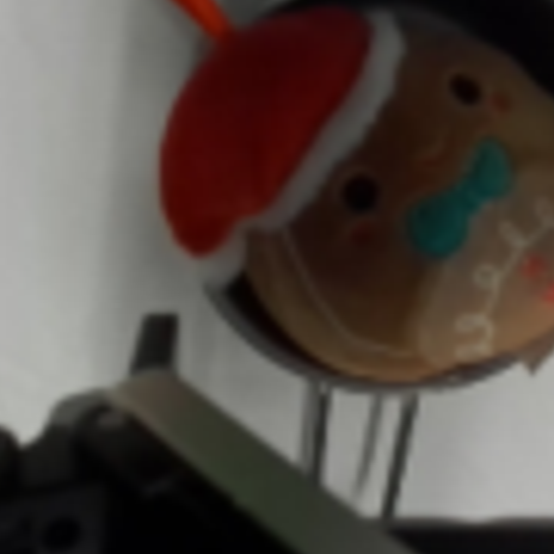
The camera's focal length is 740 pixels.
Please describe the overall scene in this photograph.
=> A round, brown plush toy with a face and festive headwear rests in a dark, rounded holder against a pale background. Thin metal rods extend below the holder. Dark mechanical parts and a greenish-grey strip occupy the lower left of the somewhat blurry view.
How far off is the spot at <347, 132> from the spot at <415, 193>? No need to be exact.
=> 2 centimeters
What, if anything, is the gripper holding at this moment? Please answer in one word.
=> Nothing
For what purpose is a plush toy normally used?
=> A plush toy is normally used for play, comfort or decoration.
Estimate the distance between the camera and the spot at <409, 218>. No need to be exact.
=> 17 centimeters
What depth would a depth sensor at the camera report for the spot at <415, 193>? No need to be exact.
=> 17 centimeters
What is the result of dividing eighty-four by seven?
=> It is twelve.
